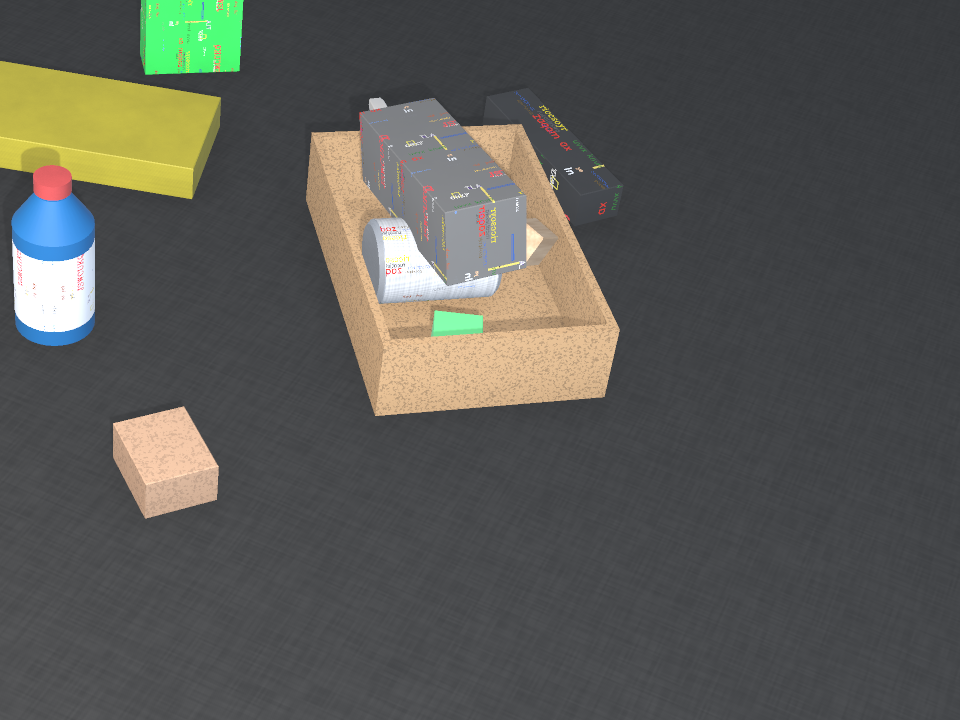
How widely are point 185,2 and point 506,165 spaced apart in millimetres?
358

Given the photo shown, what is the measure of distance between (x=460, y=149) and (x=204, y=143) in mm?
279

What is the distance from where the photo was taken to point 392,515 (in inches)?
58.64

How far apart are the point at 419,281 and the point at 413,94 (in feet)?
1.198

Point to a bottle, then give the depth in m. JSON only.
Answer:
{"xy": [53, 262], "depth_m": 1.532}

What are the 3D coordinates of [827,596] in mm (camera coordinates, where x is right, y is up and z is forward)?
(269, -183, 1483)

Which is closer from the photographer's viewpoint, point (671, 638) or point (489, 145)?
point (671, 638)

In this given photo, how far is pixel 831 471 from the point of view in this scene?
1594 mm

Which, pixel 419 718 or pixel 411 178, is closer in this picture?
pixel 419 718

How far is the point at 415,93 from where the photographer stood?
1.949 meters

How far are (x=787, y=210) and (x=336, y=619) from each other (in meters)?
0.709

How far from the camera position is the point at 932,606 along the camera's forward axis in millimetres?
1490

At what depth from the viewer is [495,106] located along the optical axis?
1.884 meters

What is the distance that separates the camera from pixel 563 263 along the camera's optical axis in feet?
5.519

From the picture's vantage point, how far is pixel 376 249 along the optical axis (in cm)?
163.8

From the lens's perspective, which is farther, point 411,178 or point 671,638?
point 411,178

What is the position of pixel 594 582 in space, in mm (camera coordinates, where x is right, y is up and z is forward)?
(87, -170, 1463)

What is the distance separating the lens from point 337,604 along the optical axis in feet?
4.635
